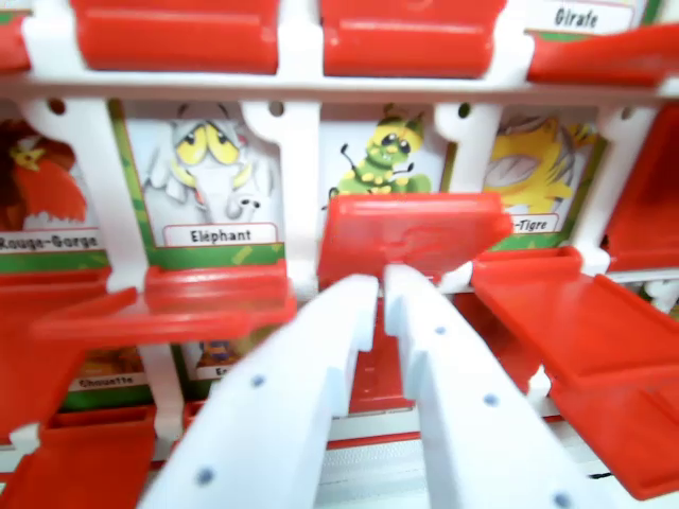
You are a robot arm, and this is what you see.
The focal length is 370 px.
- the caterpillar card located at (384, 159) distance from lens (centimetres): 7.1
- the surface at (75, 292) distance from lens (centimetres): 6.7
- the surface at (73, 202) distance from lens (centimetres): 6.7
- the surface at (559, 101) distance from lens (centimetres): 6.4
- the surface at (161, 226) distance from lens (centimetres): 7.2
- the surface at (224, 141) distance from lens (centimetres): 6.5
